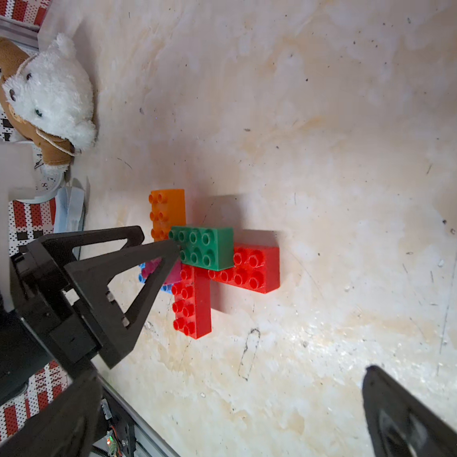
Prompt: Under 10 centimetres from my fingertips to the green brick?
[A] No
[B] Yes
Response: A

